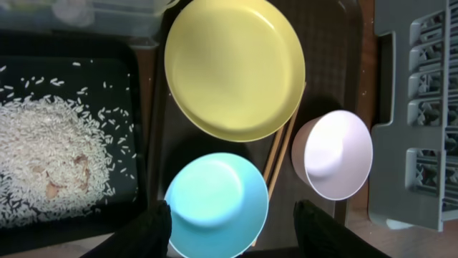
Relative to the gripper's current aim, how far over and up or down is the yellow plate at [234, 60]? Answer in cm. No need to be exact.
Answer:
0 centimetres right / 2 centimetres up
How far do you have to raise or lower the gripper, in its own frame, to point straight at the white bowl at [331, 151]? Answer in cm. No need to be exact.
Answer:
12 centimetres down
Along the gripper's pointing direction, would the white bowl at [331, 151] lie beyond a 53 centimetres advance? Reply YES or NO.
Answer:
NO
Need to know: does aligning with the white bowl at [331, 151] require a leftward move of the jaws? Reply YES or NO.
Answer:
NO
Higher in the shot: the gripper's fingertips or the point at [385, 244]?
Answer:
the gripper's fingertips
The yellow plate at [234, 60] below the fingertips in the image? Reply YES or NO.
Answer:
NO
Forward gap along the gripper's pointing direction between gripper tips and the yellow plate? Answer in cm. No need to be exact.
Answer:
24 centimetres
